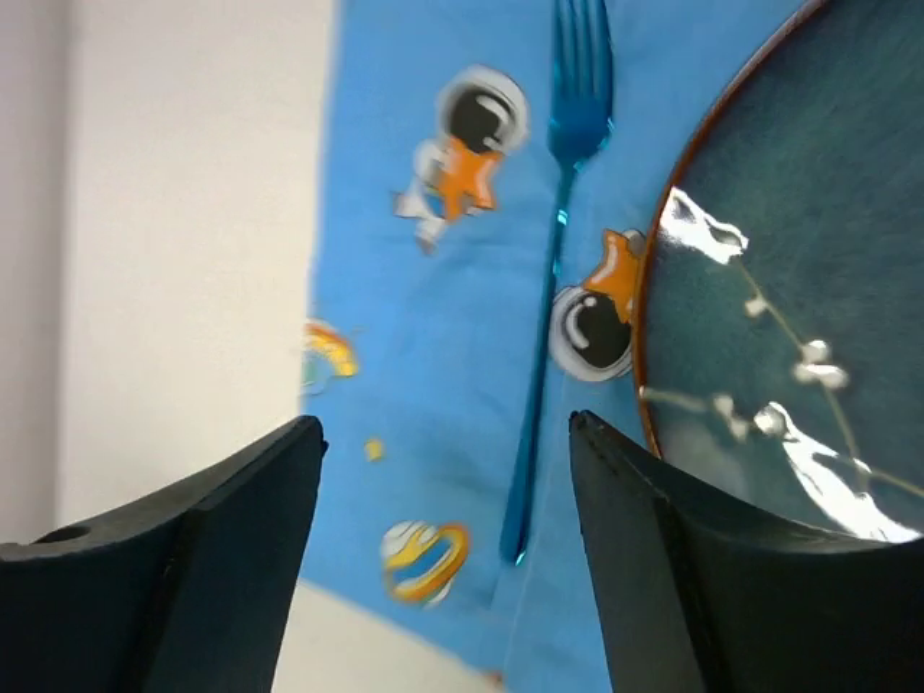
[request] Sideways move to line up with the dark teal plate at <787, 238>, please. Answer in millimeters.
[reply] Close to 100 millimeters right.
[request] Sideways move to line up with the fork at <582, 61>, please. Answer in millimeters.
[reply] Close to 48 millimeters right.
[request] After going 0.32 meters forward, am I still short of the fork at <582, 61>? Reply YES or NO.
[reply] NO.
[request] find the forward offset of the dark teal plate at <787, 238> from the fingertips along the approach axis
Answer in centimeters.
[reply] The dark teal plate at <787, 238> is 5.0 centimeters ahead.
